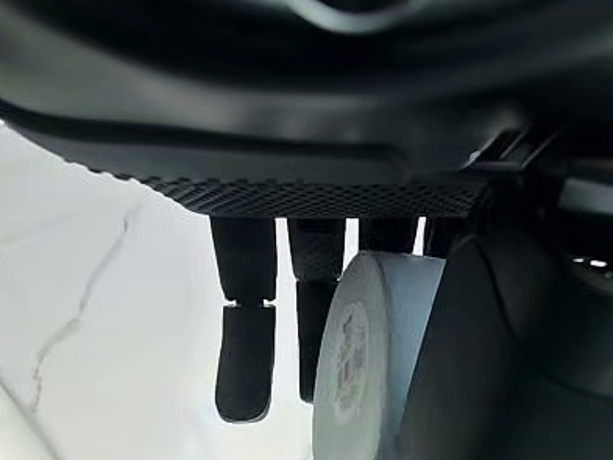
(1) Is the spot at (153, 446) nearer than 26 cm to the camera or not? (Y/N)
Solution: N
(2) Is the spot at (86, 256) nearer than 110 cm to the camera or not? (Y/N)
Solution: Y
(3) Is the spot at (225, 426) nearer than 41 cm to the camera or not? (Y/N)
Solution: N
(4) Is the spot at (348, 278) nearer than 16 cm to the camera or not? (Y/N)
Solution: Y
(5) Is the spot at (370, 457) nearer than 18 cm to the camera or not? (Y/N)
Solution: Y
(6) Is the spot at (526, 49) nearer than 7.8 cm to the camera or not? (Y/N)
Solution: Y
